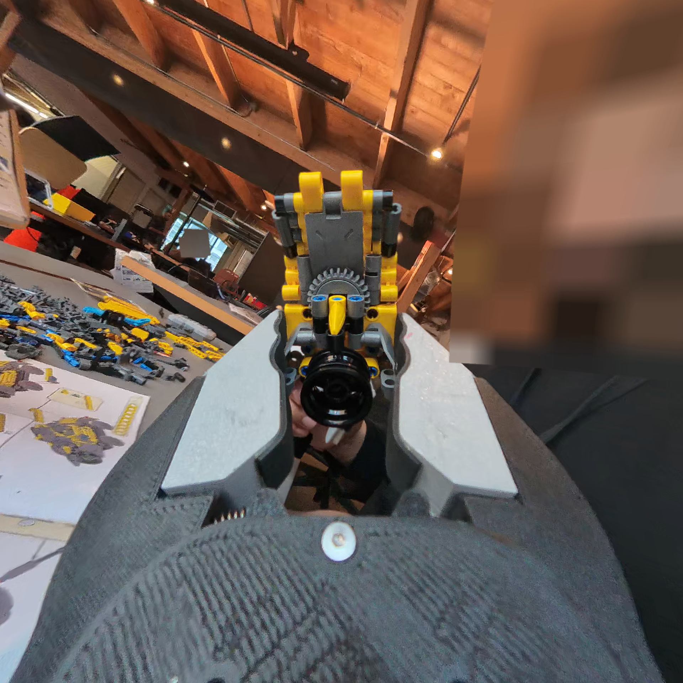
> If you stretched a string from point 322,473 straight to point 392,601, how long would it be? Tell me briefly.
Around 124.0 cm, point to point.
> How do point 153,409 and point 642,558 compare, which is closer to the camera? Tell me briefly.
Going with point 642,558.
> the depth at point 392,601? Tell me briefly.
4.3 cm from the camera.
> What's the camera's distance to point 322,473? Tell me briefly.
117.4 cm, roughly.
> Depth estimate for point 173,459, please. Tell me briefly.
About 6.7 cm.
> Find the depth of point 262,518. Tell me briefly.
Close to 5.3 cm.
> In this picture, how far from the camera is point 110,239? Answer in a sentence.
The camera is 197.7 cm from point 110,239.
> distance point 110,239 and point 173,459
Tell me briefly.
About 256.9 cm apart.
